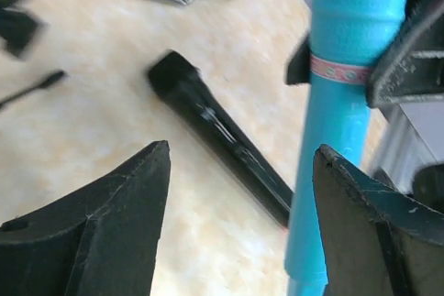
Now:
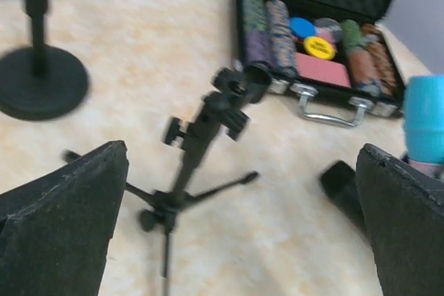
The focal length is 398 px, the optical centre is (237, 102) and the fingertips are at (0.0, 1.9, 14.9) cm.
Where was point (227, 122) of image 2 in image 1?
out of view
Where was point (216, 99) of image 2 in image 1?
out of view
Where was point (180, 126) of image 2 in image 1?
out of view
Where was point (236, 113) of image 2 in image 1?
[15, 10]
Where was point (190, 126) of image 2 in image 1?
out of view
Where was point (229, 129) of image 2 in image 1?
[6, 41]
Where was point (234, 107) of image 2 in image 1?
out of view
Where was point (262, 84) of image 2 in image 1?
out of view
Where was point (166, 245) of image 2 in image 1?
out of view
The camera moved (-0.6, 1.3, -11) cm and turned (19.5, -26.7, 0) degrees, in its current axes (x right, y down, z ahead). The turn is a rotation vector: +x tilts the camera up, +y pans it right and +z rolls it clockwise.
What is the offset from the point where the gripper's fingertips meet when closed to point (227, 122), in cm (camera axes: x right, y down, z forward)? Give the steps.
Same point in image 1: out of view, so can't triangulate
Depth ≈ 27.0 cm
Right of the camera = (x - centre x) × depth / focal length = (227 - 237) × 27.0 / 398 = -0.7 cm
Down from the camera = (y - centre y) × depth / focal length = (122 - 102) × 27.0 / 398 = 1.4 cm
From the fingertips = (right, down, depth) - fingertips = (-0.7, 1.4, 27.0) - (0.0, 1.9, 14.9) = (-0.7, -0.5, 12.1) cm
Is that point where the fingertips would close? no
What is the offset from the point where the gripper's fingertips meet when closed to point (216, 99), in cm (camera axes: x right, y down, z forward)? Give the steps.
Same point in image 1: out of view, so can't triangulate
Depth ≈ 27.1 cm
Right of the camera = (x - centre x) × depth / focal length = (216 - 237) × 27.1 / 398 = -1.4 cm
Down from the camera = (y - centre y) × depth / focal length = (99 - 102) × 27.1 / 398 = -0.2 cm
From the fingertips = (right, down, depth) - fingertips = (-1.4, -0.2, 27.1) - (0.0, 1.9, 14.9) = (-1.4, -2.1, 12.2) cm
Is that point where the fingertips would close? no
